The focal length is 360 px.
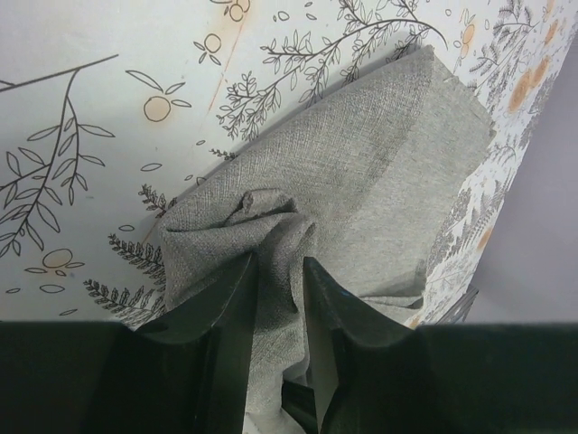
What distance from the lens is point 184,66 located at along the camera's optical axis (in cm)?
11.0

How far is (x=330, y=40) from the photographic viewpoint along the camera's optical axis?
0.145m

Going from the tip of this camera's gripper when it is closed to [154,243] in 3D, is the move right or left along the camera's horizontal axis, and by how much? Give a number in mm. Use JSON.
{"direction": "left", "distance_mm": 46}

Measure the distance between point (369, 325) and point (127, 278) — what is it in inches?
3.67

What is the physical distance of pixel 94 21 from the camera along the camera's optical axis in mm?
89

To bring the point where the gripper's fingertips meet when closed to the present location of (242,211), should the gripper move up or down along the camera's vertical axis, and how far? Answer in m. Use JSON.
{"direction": "up", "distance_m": 0.022}

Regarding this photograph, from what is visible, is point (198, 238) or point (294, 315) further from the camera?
point (294, 315)

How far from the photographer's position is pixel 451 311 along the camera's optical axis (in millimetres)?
575

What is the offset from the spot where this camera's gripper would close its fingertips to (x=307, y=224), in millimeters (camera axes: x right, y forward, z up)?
(13, 7, 16)

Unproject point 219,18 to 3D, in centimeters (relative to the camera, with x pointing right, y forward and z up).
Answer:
(-2.0, 11.0, 6.3)

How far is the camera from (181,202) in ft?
0.419

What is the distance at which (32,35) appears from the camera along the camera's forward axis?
8.2 cm

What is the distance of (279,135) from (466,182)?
0.267m

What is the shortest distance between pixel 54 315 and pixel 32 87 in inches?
2.86

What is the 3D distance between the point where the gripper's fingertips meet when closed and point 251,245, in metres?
0.014

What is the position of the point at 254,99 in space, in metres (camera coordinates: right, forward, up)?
(-0.010, 0.133, 0.045)

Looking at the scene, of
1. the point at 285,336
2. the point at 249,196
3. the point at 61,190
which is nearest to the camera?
the point at 61,190

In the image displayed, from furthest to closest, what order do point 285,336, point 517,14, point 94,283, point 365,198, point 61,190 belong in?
point 517,14, point 365,198, point 285,336, point 94,283, point 61,190

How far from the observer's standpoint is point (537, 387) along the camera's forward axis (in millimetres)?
30

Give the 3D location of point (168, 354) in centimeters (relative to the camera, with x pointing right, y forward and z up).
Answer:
(-1.4, 4.4, -1.7)

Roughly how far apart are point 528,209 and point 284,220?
0.494 meters

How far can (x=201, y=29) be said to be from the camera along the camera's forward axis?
0.355ft

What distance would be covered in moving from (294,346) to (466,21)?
214 mm

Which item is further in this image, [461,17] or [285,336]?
[461,17]

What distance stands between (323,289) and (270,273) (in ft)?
0.185

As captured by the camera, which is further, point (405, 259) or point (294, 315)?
point (405, 259)

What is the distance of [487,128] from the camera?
0.941ft
